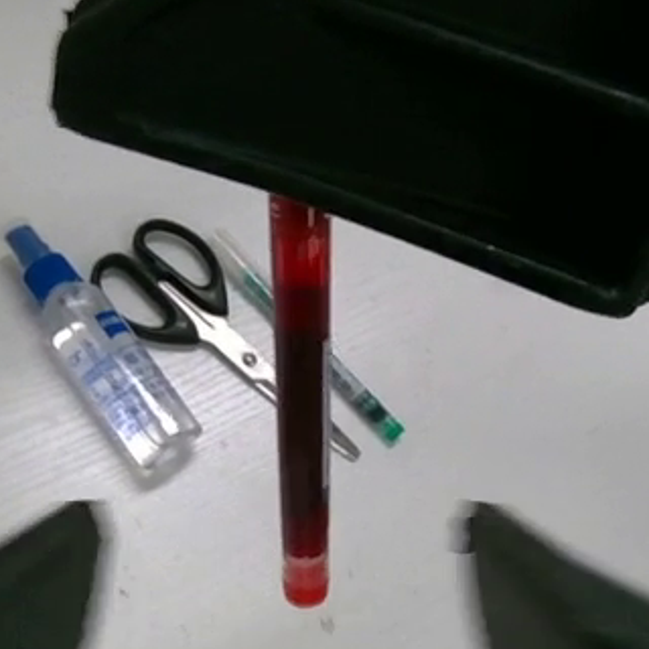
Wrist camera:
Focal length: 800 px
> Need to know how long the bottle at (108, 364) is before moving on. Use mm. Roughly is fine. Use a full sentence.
Taking its longest dimension, the bottle at (108, 364) measures about 132 millimetres.
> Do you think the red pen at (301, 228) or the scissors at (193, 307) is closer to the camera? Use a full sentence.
From the camera's viewpoint, the closer of the red pen at (301, 228) and the scissors at (193, 307) is the red pen.
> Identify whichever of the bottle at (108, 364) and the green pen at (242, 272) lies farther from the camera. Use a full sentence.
Of the bottle at (108, 364) and the green pen at (242, 272), the one sitting further away is the green pen.
